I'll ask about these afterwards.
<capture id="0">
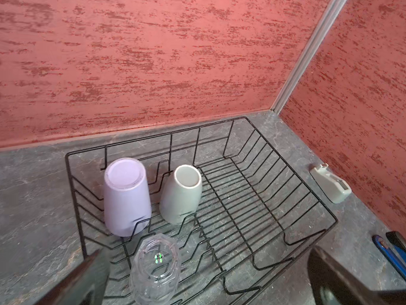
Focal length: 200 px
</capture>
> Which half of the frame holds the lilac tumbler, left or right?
left
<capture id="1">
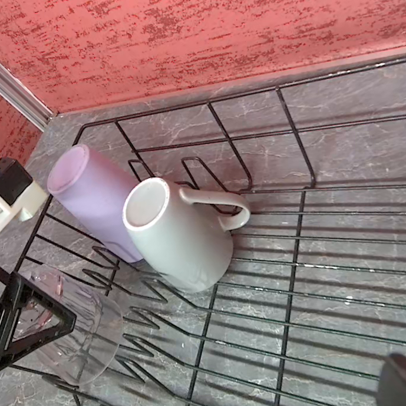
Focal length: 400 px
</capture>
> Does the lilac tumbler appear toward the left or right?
left
